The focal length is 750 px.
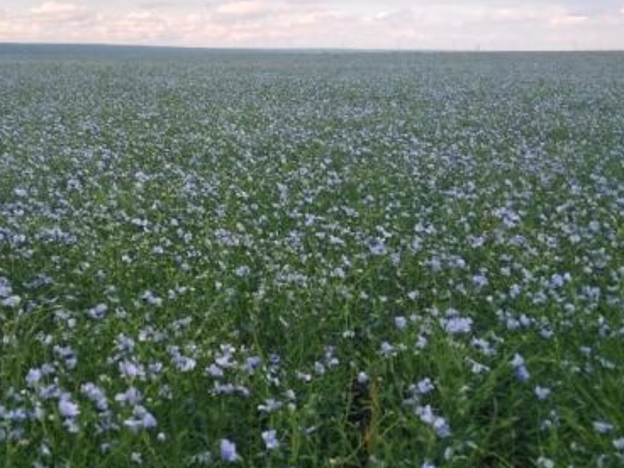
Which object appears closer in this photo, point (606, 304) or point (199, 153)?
point (606, 304)

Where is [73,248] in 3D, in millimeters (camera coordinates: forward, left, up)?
(6787, 2231, -135)

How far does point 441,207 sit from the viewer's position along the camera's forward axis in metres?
8.89

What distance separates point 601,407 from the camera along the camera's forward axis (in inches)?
165

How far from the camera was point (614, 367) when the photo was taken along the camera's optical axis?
456 cm

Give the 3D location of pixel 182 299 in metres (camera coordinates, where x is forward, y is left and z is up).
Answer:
(5.68, 1.00, -0.50)

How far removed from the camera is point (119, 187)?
9.75 m

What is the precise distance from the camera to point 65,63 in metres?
56.0

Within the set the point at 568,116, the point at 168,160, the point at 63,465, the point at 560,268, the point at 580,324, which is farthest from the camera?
the point at 568,116

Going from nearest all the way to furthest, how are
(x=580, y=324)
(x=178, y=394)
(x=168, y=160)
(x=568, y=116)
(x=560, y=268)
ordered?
(x=178, y=394)
(x=580, y=324)
(x=560, y=268)
(x=168, y=160)
(x=568, y=116)

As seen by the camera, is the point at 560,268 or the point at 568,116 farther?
the point at 568,116

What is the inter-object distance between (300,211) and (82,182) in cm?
335

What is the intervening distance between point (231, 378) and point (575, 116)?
16.0 metres

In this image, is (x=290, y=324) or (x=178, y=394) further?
(x=290, y=324)

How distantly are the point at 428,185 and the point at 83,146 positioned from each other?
21.7ft

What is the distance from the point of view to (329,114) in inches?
754

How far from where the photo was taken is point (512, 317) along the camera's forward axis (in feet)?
17.3

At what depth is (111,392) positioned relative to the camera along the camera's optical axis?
4120 millimetres

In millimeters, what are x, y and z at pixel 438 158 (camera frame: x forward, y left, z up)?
(11966, -1957, 1198)

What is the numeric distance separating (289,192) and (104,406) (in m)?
6.17

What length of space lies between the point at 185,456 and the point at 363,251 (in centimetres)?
382

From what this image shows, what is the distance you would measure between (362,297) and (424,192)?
13.8 ft

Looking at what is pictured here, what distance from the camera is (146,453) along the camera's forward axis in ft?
11.9
